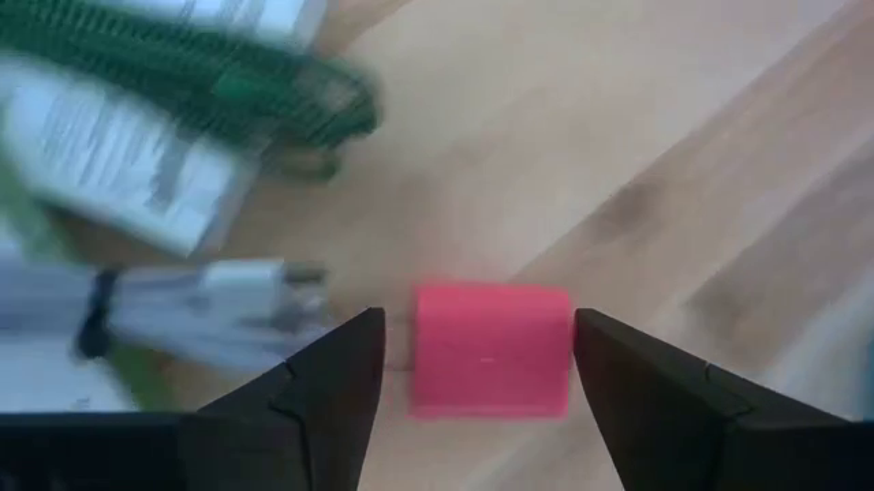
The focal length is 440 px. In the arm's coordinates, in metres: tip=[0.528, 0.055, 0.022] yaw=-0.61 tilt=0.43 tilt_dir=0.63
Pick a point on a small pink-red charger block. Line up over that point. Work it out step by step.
Small pink-red charger block: at (493, 328)
Where the gripper would land: (481, 323)
Offset right in the picture ≈ 0.003 m
Offset up in the picture ≈ 0.000 m
Picture right, in the arm's axes = (cos(yaw), sin(yaw)) = (cos(-0.61), sin(-0.61)) = (0.820, -0.573)
Picture up, in the arm's axes = (-sin(yaw), cos(yaw)) = (0.573, 0.820)
Move = offset right × picture right + offset up × picture up = 0.003 × (0.820, -0.573) + 0.000 × (0.573, 0.820) = (0.002, -0.002) m
Goal = tip + move = (0.528, 0.055) + (0.002, -0.002) = (0.530, 0.053) m
Length of the move = √(0.002² + (-0.002)²) = 0.003 m
Lined up already (within 0.02 m)? 0.003 < 0.02, so yes
